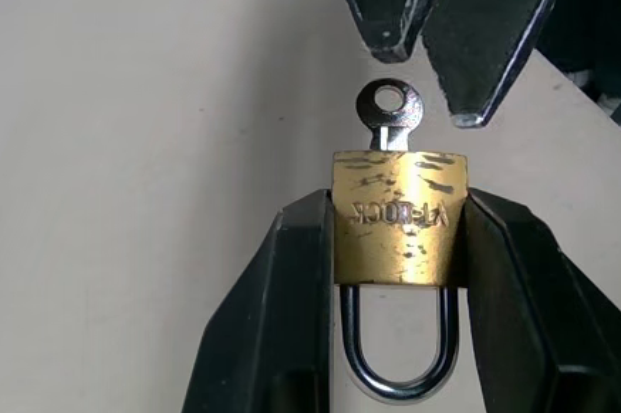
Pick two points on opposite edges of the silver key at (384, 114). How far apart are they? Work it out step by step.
Real span ≈ 1.1 cm
Endpoints: (358, 114), (422, 114)
Span in the image = 422 - 358 = 64 px
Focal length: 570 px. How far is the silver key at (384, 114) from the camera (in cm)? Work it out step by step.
Distance from the camera = focal length * real span / span in the image = 570 * 1.1 / 64 = 9.8 cm
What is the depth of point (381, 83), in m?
0.096
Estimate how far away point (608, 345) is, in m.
0.062
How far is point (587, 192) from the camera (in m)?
0.234
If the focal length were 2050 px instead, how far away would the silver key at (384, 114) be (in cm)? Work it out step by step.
Distance from the camera = focal length * real span / span in the image = 2050 * 1.1 / 64 = 35.2 cm
